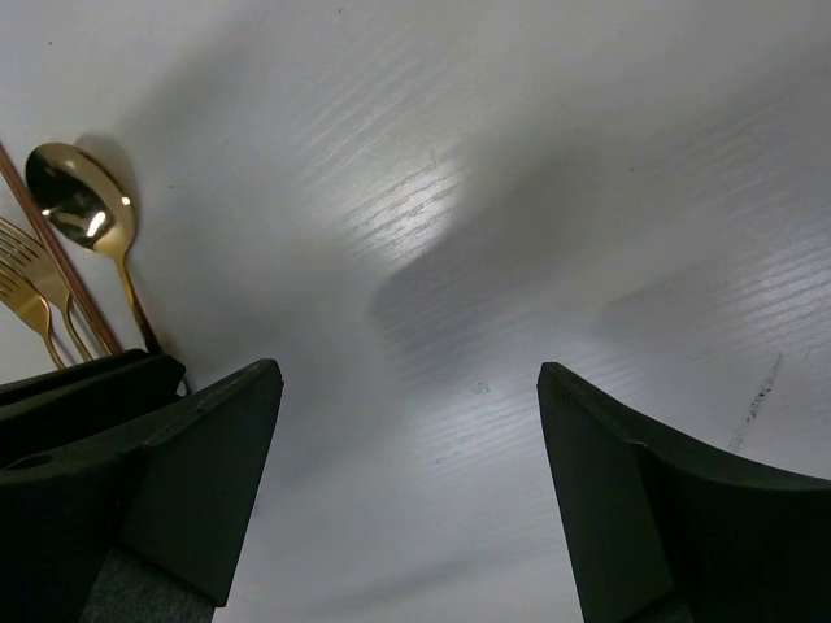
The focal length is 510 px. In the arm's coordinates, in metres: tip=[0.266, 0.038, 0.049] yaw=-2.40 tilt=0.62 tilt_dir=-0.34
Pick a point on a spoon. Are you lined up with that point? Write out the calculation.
Spoon: pixel (79, 195)
Where the gripper would land if lowered straight down: (446, 327)
Error right in the picture ≈ -0.149 m
Error up in the picture ≈ 0.043 m
Picture right, in the arm's axes = (cos(yaw), sin(yaw)) = (cos(-2.40), sin(-2.40)) = (-0.737, -0.675)
Picture up, in the arm's axes = (-sin(yaw), cos(yaw)) = (0.675, -0.737)
Move = error right · picture right + error up · picture up = -0.149 · (-0.737, -0.675) + 0.043 · (0.675, -0.737) = (0.139, 0.069) m
New position = tip + move = (0.266, 0.038) + (0.139, 0.069) = (0.405, 0.107) m
Distance to move = √(0.139² + 0.069²) = 0.155 m
Lined up (within 0.02 m)? 0.155 ≥ 0.02, so no
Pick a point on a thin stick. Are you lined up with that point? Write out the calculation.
Thin stick: pixel (96, 321)
Where the gripper would land if lowered straight down: (446, 327)
Error right in the picture ≈ -0.168 m
Error up in the picture ≈ -0.016 m
Picture right, in the arm's axes = (cos(yaw), sin(yaw)) = (cos(-2.40), sin(-2.40)) = (-0.737, -0.675)
Picture up, in the arm's axes = (-sin(yaw), cos(yaw)) = (0.675, -0.737)
Move = error right · picture right + error up · picture up = -0.168 · (-0.737, -0.675) + (-0.016) · (0.675, -0.737) = (0.113, 0.125) m
New position = tip + move = (0.266, 0.038) + (0.113, 0.125) = (0.379, 0.163) m
Distance to move = √(0.113² + 0.125²) = 0.169 m
Lined up (within 0.02 m)? 0.169 ≥ 0.02, so no
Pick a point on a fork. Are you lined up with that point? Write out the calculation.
Fork: pixel (24, 253)
Where the gripper would land if lowered straight down: (446, 327)
Error right in the picture ≈ -0.201 m
Error up in the picture ≈ 0.015 m
Picture right, in the arm's axes = (cos(yaw), sin(yaw)) = (cos(-2.40), sin(-2.40)) = (-0.737, -0.675)
Picture up, in the arm's axes = (-sin(yaw), cos(yaw)) = (0.675, -0.737)
Move = error right · picture right + error up · picture up = -0.201 · (-0.737, -0.675) + 0.015 · (0.675, -0.737) = (0.158, 0.125) m
New position = tip + move = (0.266, 0.038) + (0.158, 0.125) = (0.424, 0.163) m
Distance to move = √(0.158² + 0.125²) = 0.201 m
Lined up (within 0.02 m)? 0.201 ≥ 0.02, so no
